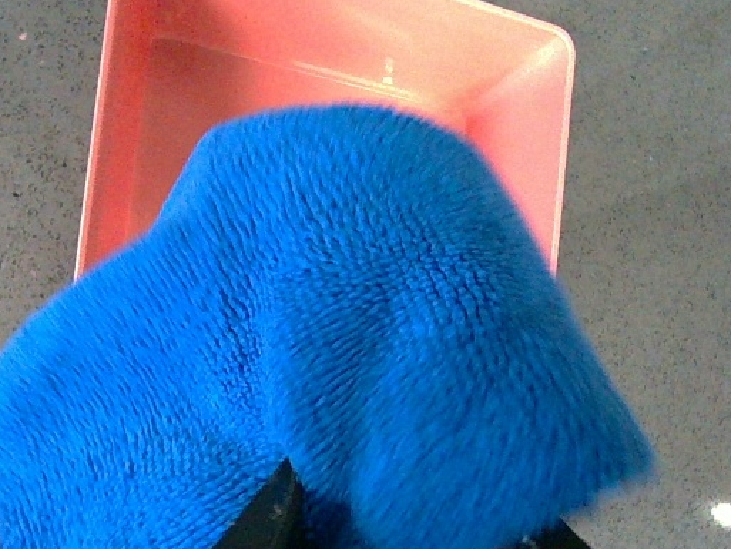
Question: In the tool frame, what's the up-or-down component of the offset to the bright blue towel at 304,382 from the tool axis (mm)? Roughly is fine.
Answer: 18 millimeters up

Question: How far ahead of your fingertips is the open salmon-pink bin at 331,69, counting only the way the gripper faces (mm)? Roughly is fine.
Answer: about 325 millimeters

Question: Tell me the horizontal and vertical moves to align the end effector with the open salmon-pink bin at 331,69. [mm] Roughly is fine.
Answer: 9 millimeters to the left, 43 millimeters up

Question: How big is the sideways gap from the hand to the bright blue towel at 304,382, and which way (mm)? Roughly is fine.
Answer: 12 millimeters to the left

